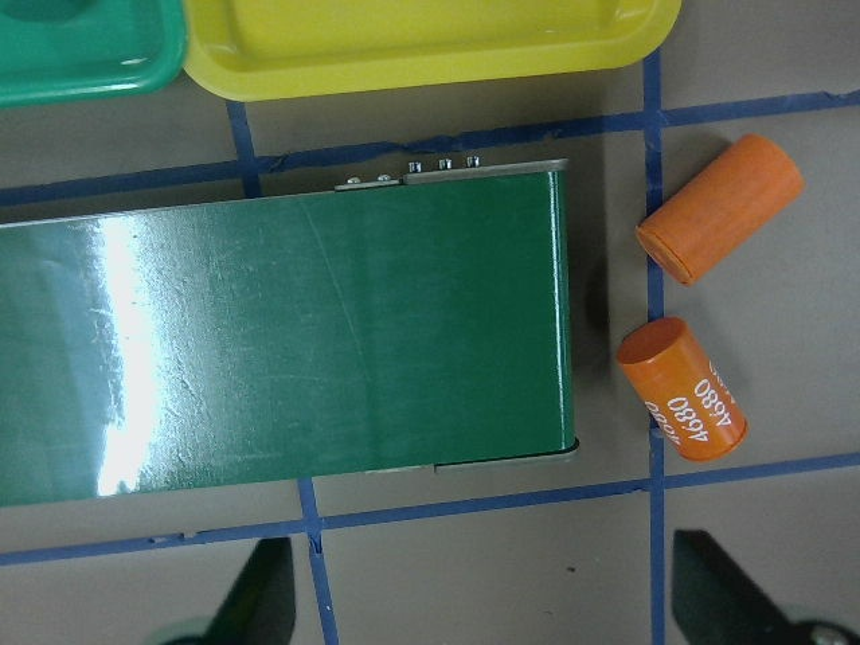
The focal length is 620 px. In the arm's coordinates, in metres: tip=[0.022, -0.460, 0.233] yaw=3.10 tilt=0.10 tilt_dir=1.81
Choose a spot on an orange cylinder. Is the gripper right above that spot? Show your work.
Orange cylinder: at (661, 356)
Where the gripper would land: (447, 366)
Gap right in the picture ≈ 0.124 m
Gap up in the picture ≈ -0.005 m
Picture right, in the arm's axes = (cos(yaw), sin(yaw)) = (cos(3.10), sin(3.10)) = (-0.999, 0.042)
Picture up, in the arm's axes = (-sin(yaw), cos(yaw)) = (-0.042, -0.999)
Move = gap right * picture right + gap up * picture up = 0.124 * (-0.999, 0.042) + (-0.005) * (-0.042, -0.999) = (-0.124, 0.010) m
Goal = tip + move = (0.022, -0.460) + (-0.124, 0.010) = (-0.102, -0.450) m
Length of the move = sqrt((-0.124)^2 + 0.010^2) = 0.124 m
Lined up (within 0.02 m)? 0.124 >= 0.02, so no
